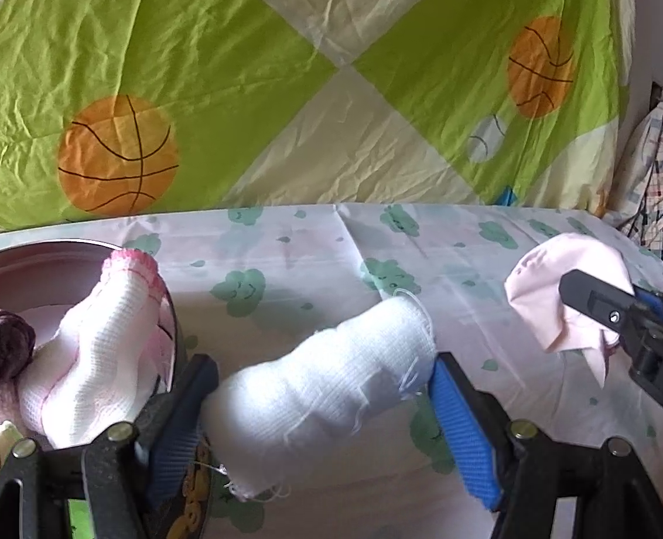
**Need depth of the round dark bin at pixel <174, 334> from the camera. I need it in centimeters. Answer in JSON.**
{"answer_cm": 14.7}

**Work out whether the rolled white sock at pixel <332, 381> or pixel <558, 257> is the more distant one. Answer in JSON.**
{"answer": "pixel <558, 257>"}

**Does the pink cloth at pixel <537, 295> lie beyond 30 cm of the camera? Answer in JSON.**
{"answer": false}

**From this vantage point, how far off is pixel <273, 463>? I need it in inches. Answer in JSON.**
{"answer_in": 3.5}

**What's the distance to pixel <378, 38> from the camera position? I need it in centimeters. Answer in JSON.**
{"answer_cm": 32.4}

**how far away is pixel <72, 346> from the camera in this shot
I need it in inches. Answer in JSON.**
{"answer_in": 5.0}

